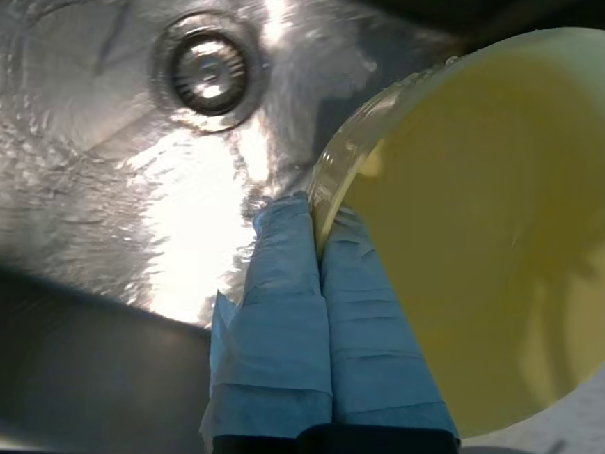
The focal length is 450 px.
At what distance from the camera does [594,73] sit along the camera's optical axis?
14.0 centimetres

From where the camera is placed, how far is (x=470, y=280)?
0.627 ft

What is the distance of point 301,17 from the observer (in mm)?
443

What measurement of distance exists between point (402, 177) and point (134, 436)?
0.962 feet

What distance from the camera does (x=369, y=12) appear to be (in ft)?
1.448

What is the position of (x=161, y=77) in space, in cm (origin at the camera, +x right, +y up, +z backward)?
(-14.3, 15.1, -44.5)

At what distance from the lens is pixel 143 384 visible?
38.6 centimetres

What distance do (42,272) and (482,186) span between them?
46.2 centimetres

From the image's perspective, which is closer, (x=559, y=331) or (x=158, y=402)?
(x=559, y=331)

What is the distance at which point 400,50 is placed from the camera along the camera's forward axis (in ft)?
1.489

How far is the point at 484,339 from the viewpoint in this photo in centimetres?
18.7

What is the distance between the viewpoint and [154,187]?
0.465 meters

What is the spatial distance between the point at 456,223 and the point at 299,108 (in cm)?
30.9

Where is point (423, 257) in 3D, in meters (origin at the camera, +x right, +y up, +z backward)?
(0.048, -0.012, -0.183)

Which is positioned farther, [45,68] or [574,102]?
[45,68]

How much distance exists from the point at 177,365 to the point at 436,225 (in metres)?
0.326

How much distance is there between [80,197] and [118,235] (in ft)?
0.183

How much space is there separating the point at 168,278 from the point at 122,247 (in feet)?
0.197

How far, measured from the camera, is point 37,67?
432mm

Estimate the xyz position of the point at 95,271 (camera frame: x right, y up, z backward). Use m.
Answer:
(-0.227, -0.049, -0.473)

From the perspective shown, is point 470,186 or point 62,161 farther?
point 62,161
